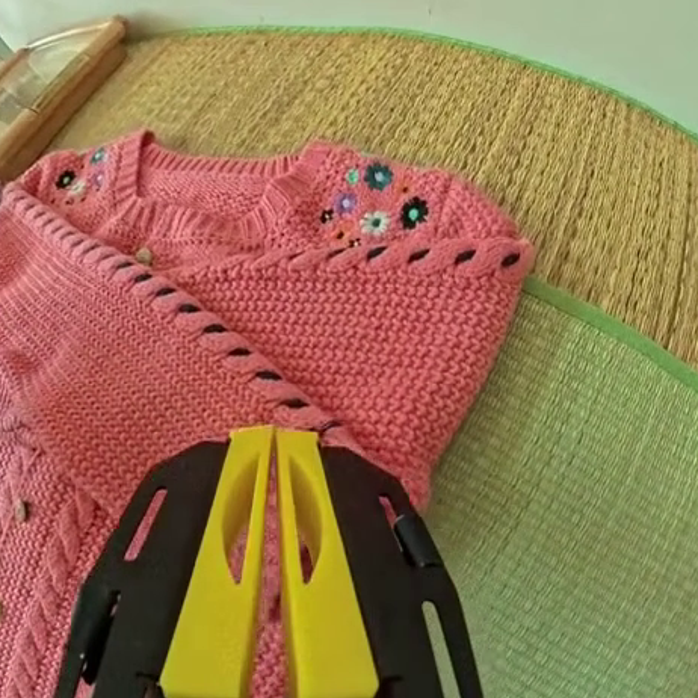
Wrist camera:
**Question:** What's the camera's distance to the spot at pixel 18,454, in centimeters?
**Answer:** About 28.4 cm

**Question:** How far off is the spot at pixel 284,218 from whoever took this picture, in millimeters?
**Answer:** About 316 mm

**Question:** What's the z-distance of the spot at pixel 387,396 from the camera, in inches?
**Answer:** About 9.6 in

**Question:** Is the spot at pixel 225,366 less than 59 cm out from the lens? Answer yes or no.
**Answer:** Yes

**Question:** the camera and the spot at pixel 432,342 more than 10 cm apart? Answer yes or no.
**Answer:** Yes

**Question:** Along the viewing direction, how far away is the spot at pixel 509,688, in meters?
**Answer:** About 0.192 m

